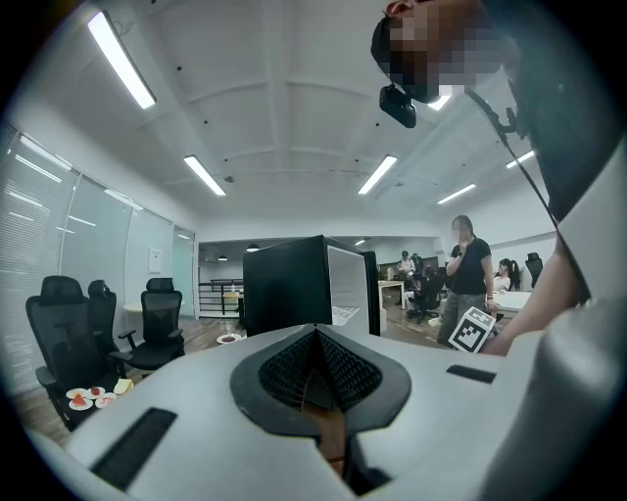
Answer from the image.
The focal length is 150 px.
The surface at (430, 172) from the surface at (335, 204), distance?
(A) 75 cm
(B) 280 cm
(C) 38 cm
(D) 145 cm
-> B
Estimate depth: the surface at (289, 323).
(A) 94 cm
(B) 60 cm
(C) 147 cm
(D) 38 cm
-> D
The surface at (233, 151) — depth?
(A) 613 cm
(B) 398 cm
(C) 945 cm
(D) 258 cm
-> D
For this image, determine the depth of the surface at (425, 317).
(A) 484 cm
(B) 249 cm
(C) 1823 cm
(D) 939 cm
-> B
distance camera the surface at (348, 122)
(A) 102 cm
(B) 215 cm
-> B
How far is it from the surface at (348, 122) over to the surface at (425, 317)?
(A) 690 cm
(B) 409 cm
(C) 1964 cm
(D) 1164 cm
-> B
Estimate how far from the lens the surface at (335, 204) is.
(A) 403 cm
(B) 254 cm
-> A
